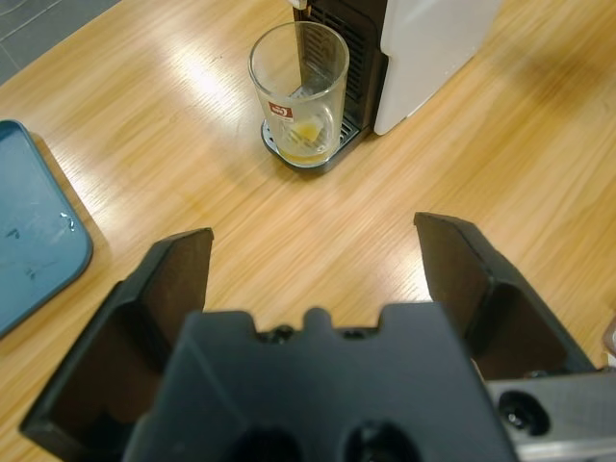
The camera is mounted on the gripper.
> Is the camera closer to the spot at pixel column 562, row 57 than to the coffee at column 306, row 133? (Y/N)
N
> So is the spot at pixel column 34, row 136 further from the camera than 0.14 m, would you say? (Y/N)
Y
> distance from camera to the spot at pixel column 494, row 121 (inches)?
roughly 12.0 in
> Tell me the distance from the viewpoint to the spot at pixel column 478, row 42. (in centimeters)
roughly 30.7 cm
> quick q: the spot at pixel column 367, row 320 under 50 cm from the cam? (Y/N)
Y
